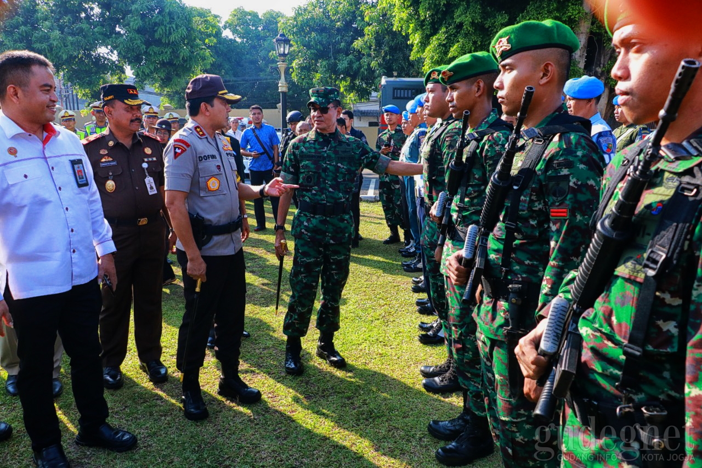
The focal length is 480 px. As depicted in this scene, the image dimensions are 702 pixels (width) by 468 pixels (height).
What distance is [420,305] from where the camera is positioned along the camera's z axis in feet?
18.3

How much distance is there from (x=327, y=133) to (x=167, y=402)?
2.58 m

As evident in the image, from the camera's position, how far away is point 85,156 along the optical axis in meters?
3.21

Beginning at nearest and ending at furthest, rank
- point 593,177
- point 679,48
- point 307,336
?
point 679,48
point 593,177
point 307,336

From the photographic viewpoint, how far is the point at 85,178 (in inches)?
124

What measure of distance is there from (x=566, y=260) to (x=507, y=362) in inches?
21.8

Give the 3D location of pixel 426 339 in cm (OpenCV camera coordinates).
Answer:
(74, 104, 472)

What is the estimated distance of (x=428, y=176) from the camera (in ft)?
14.3

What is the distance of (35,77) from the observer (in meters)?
2.88

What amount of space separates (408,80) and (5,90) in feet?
43.5

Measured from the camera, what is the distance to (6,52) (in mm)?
2996

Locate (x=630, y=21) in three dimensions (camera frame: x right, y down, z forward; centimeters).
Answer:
(82, -62, 140)

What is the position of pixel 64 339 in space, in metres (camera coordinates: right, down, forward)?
(-1.84, 0.68, 3.08)

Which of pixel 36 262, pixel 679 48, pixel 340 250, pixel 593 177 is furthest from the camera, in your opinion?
pixel 340 250

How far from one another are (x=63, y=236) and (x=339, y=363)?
2.43 meters

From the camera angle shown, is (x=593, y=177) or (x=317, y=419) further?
(x=317, y=419)

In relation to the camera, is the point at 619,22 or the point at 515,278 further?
the point at 515,278

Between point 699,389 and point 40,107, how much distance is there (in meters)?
3.42

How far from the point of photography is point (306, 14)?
103ft

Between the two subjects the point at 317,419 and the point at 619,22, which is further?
the point at 317,419

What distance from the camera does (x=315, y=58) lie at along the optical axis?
30.8 m

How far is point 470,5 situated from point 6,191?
1227 cm

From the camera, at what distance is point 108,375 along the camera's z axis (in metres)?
4.02
